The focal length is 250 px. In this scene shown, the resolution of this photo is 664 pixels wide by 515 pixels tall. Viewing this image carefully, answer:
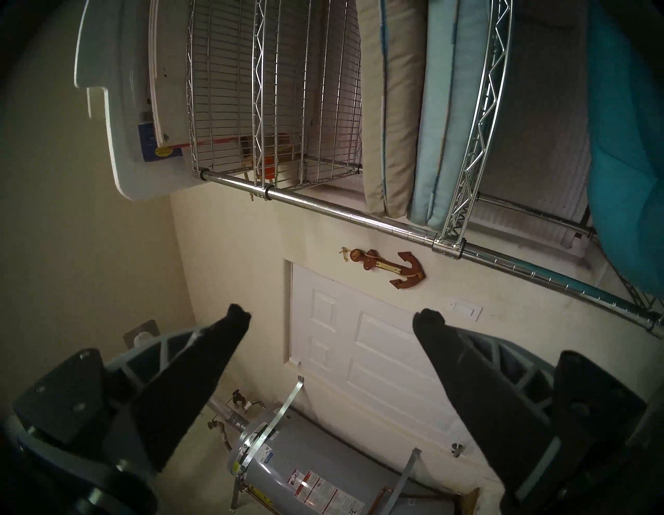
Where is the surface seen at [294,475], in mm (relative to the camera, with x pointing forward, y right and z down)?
(1339, -218, 1331)

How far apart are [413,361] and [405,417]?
17.10 inches

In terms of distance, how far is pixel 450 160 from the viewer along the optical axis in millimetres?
367

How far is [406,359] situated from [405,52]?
1.189 m

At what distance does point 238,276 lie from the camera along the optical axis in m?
1.639

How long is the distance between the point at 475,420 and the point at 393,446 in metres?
1.834

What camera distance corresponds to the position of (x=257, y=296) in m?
1.609

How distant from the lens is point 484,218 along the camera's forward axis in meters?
0.794

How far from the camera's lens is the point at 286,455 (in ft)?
4.706

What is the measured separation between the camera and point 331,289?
1.269 metres

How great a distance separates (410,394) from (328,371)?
516 millimetres

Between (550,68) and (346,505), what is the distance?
6.935 feet

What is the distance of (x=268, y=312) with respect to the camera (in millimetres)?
1606

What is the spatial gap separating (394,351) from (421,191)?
3.210ft

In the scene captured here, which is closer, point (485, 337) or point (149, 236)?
point (485, 337)

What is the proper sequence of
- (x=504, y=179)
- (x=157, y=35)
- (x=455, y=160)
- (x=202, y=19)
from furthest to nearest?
(x=504, y=179), (x=202, y=19), (x=157, y=35), (x=455, y=160)

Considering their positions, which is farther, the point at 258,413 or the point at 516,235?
the point at 258,413

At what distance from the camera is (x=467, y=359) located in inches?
2.92

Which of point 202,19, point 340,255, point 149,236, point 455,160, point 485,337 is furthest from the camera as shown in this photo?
point 149,236

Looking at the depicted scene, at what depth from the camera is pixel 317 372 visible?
161.0 centimetres

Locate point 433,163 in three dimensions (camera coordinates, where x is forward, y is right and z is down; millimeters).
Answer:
(387, 164, -145)

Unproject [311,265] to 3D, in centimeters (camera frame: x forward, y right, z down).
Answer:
(124.1, -9.1, 5.2)

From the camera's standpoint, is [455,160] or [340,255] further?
[340,255]
